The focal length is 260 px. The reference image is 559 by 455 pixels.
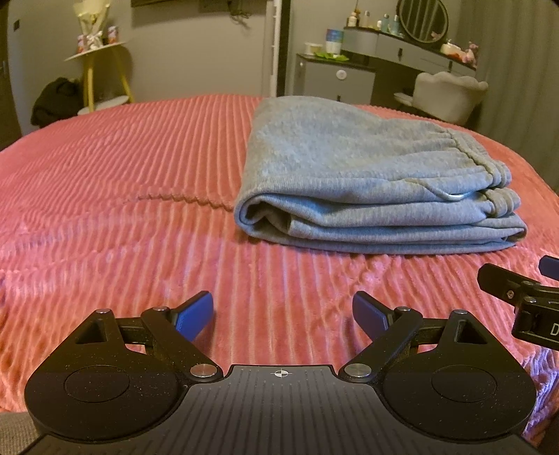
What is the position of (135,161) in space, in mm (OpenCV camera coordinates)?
(-195, -95, 302)

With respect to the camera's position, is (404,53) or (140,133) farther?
(404,53)

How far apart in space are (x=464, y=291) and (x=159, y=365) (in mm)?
229

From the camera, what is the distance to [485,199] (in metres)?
0.220

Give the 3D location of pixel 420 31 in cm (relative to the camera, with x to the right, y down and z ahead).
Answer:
(96.9, -139.9, 121.5)

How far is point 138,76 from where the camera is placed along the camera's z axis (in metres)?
1.373

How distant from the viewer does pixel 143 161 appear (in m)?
0.300

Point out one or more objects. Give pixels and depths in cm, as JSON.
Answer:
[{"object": "bedspread", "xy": [122, 209], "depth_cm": 22.2}]

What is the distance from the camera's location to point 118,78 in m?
1.318

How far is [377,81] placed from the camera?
125.5cm

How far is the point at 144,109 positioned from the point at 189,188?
1.181 feet

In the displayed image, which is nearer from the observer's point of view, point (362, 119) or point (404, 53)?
point (362, 119)

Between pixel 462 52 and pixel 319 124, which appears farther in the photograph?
pixel 462 52

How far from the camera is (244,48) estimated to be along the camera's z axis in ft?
4.578

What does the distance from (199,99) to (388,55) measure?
1.205 m

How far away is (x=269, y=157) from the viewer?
21.7cm

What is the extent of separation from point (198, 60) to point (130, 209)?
1.671 meters

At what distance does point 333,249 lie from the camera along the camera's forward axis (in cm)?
21.1
